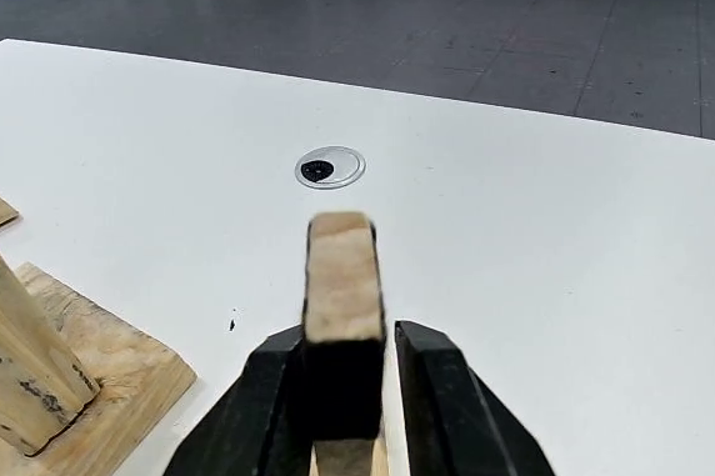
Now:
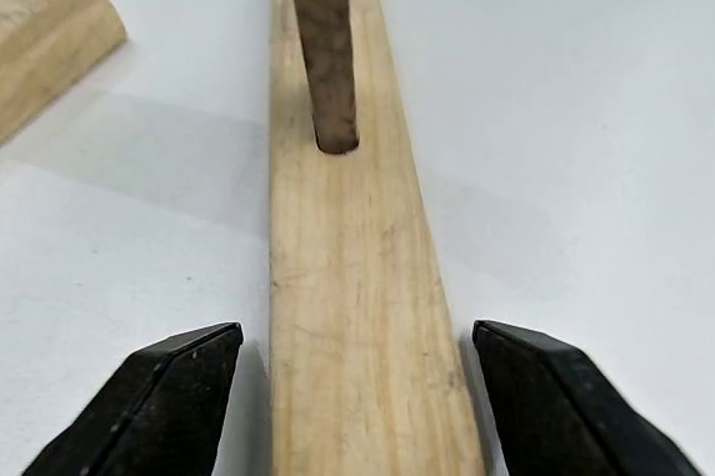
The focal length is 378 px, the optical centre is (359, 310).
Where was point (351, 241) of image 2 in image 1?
out of view
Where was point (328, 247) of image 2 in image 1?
out of view
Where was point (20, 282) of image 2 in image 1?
out of view
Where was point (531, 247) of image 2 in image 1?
out of view
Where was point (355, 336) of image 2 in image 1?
out of view
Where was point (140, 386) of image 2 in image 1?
on the gripper
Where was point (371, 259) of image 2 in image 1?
out of view
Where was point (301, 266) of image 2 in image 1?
out of view
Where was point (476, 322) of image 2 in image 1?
out of view
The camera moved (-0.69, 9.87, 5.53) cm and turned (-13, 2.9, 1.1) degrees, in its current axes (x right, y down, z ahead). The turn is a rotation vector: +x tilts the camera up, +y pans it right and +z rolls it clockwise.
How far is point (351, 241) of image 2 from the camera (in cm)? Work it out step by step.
Same point in image 1: out of view, so can't triangulate
Depth ≈ 9.3 cm
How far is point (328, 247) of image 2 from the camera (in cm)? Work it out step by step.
Same point in image 1: out of view, so can't triangulate
Depth ≈ 9.2 cm
